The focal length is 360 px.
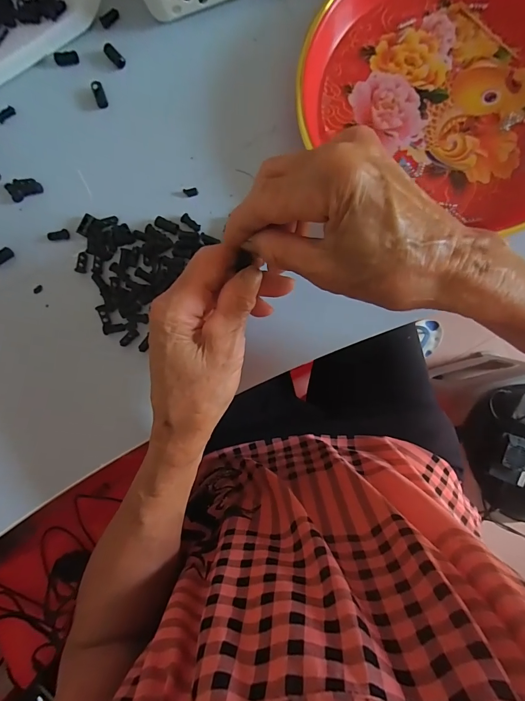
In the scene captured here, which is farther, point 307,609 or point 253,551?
point 253,551

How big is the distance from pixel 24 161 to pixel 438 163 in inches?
13.13

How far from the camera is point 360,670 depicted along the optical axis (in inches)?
6.56

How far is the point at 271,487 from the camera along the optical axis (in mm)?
334

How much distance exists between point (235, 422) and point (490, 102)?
382mm

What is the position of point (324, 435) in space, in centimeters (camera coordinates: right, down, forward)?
(7.2, 9.9, 42.2)

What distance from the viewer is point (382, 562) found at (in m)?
0.246

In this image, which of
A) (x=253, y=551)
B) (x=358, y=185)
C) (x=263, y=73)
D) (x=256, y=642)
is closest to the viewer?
(x=358, y=185)

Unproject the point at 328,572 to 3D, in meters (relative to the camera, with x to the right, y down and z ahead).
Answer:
(0.041, 0.138, 0.226)

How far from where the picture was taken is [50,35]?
0.295 m

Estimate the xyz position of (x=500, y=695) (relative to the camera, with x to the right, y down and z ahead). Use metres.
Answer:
(0.100, 0.145, 0.153)

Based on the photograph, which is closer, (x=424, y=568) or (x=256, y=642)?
(x=256, y=642)

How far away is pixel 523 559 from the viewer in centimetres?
88.1

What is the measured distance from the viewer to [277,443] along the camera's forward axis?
422 millimetres

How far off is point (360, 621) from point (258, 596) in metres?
0.063

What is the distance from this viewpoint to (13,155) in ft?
0.991

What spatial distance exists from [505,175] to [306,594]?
0.323 metres

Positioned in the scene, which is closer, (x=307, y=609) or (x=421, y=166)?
(x=307, y=609)

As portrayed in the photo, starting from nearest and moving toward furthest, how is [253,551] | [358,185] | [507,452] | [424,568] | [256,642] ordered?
1. [358,185]
2. [256,642]
3. [424,568]
4. [253,551]
5. [507,452]

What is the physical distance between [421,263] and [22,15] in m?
0.375

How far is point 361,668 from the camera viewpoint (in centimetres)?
16.7

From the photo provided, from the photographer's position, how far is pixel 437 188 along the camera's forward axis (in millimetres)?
276

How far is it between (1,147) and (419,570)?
1.458 ft
